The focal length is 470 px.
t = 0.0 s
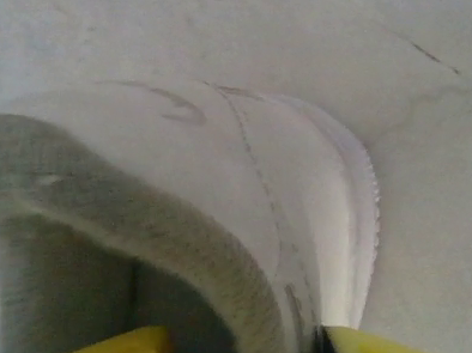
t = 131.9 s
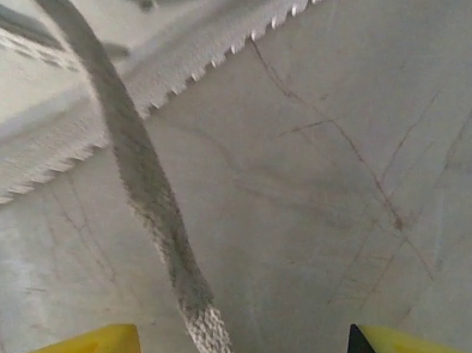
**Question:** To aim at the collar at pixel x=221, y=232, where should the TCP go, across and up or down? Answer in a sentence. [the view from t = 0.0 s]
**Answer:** Shift it 0.4 cm to the left and 3.3 cm up.

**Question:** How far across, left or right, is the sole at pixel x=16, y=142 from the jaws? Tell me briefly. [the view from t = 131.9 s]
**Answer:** For the sole at pixel x=16, y=142: 5.0 cm to the left.

